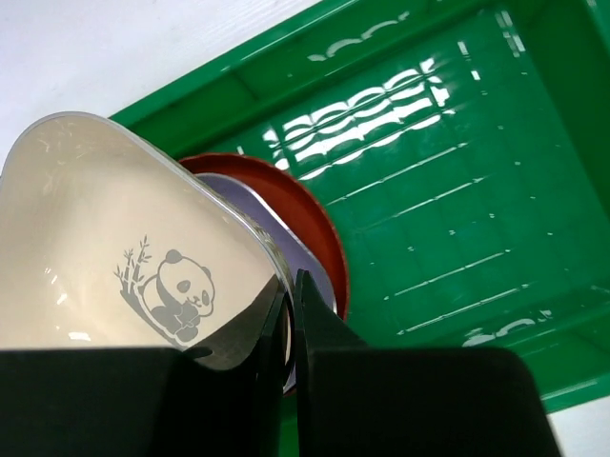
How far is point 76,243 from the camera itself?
19.9 centimetres

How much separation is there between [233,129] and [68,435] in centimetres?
26.0

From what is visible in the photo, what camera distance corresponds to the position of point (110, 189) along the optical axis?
190mm

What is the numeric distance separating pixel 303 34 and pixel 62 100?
0.217 meters

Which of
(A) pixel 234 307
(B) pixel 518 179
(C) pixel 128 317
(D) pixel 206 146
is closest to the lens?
(A) pixel 234 307

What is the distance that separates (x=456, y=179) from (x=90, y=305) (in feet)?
0.773

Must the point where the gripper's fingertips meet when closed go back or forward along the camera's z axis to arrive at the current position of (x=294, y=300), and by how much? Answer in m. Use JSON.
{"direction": "back", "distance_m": 0.039}

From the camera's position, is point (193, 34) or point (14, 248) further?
point (193, 34)

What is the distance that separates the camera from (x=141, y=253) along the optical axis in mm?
194

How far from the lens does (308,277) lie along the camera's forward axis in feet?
0.440

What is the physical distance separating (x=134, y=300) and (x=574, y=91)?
0.275 metres

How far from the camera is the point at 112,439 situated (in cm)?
2.9

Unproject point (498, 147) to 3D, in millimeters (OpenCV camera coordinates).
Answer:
(125, -55, 243)

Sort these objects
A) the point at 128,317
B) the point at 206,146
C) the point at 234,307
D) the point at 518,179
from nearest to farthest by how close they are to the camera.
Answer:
the point at 234,307 < the point at 128,317 < the point at 518,179 < the point at 206,146

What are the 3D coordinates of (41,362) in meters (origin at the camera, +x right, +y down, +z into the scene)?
(-0.024, 0.012, 0.033)

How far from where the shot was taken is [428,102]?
0.822ft

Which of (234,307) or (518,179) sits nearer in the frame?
(234,307)

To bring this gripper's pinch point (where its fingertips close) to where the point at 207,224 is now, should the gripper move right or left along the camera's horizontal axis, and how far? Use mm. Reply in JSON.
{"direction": "left", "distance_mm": 43}

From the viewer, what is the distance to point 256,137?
0.272 m

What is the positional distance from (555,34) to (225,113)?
0.669ft

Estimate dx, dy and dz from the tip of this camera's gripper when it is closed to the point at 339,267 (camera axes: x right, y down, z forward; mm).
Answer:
(26, 3, 87)

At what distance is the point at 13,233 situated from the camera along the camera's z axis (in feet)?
0.626

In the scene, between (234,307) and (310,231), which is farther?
(310,231)

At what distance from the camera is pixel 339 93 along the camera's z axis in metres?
0.261

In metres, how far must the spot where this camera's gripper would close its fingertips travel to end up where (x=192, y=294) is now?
0.066

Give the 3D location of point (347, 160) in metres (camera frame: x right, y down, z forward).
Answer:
(0.028, -0.049, 0.261)
